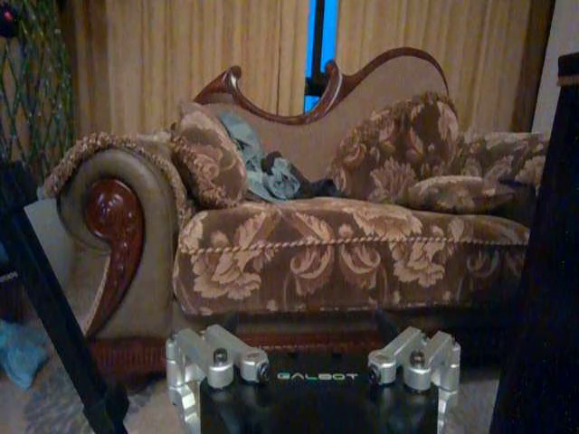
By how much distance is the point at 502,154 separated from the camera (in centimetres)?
135.9

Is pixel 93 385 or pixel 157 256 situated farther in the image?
pixel 157 256

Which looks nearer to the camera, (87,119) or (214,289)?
(214,289)

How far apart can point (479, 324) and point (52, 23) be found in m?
2.21

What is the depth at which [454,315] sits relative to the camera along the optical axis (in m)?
1.06

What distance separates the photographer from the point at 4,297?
1088 mm

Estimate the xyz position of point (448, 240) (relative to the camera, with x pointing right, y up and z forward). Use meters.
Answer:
(0.512, -0.050, 0.969)

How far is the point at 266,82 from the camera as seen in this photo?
218.1 cm

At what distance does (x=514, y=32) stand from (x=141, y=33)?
10.271ft

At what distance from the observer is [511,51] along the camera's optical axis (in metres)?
2.67

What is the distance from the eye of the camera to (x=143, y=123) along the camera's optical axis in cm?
208.5

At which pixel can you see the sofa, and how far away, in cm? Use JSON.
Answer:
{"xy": [353, 254], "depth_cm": 89.9}

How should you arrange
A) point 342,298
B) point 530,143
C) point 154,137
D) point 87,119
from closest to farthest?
point 342,298 < point 154,137 < point 530,143 < point 87,119

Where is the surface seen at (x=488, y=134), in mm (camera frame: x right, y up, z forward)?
(1026, 340, 1541)

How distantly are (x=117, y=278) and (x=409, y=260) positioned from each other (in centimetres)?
88.6

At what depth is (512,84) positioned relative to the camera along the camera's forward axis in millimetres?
2730

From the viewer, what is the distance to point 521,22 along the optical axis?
263.3 centimetres

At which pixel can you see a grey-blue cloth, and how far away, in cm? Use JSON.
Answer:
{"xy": [263, 167], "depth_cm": 143.8}

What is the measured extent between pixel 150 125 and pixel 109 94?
30.0 cm
